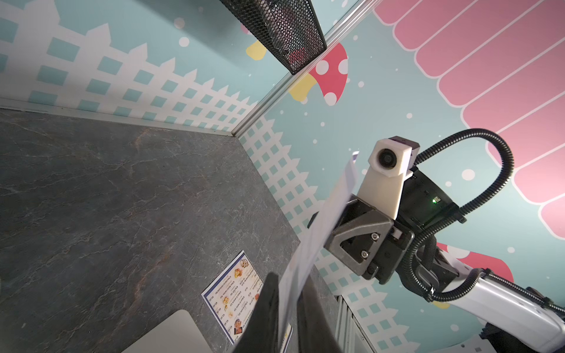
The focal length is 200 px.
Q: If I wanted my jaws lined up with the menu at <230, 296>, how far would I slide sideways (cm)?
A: left by 10.8 cm
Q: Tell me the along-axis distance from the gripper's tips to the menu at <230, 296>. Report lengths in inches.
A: approximately 7.2 in
